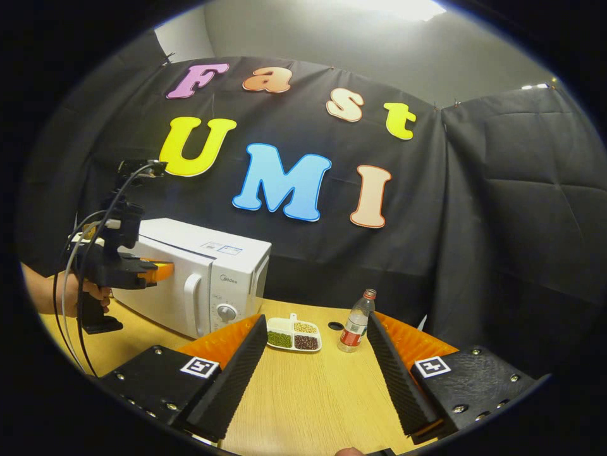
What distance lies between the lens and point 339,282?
0.790 metres

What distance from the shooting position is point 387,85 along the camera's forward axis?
0.794 meters

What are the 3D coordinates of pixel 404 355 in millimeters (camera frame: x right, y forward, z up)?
(51, 76, -75)

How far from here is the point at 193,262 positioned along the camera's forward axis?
1.084 ft

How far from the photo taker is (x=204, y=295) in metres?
0.337

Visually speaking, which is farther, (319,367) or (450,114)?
(450,114)

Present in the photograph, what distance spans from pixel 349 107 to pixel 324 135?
0.232 meters

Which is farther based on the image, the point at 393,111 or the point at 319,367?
the point at 393,111

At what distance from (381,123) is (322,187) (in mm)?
476

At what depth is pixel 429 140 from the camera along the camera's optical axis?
793 mm

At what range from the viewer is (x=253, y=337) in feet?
0.359

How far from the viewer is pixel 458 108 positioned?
0.672 meters

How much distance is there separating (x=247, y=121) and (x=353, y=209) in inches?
24.35

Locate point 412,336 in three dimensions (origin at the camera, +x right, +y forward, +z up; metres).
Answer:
(0.065, 0.094, -0.075)

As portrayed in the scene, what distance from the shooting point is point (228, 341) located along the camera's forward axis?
9.7 cm

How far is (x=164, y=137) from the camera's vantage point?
2.215 ft

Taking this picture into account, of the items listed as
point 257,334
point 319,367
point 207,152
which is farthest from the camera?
point 207,152

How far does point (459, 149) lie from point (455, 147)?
38 millimetres

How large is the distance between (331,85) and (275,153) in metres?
0.516

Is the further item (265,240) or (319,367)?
(265,240)

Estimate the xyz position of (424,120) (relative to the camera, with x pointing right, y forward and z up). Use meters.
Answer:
(0.637, 0.807, 0.667)

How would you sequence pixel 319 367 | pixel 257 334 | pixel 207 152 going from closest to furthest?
pixel 257 334, pixel 319 367, pixel 207 152

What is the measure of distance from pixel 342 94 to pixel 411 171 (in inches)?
21.24
